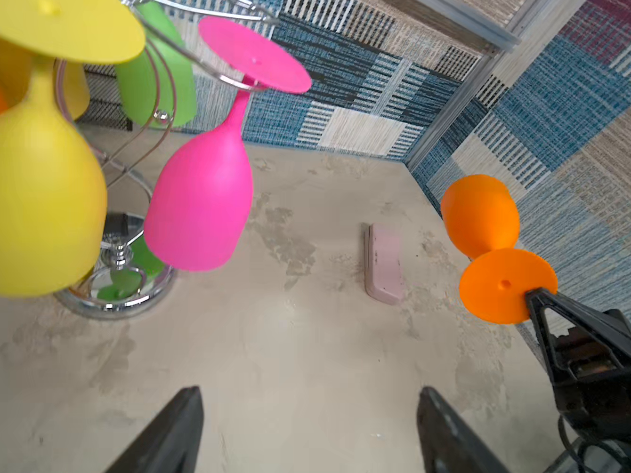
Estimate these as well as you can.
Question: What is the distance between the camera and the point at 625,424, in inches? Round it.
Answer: The depth is 10 in.

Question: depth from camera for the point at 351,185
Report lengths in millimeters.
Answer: 779 mm from the camera.

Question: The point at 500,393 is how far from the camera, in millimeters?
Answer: About 602 mm from the camera.

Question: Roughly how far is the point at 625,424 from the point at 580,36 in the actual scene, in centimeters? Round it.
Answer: Estimated: 72 cm.

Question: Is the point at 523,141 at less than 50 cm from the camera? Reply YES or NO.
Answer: NO

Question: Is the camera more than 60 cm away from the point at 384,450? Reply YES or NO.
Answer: NO

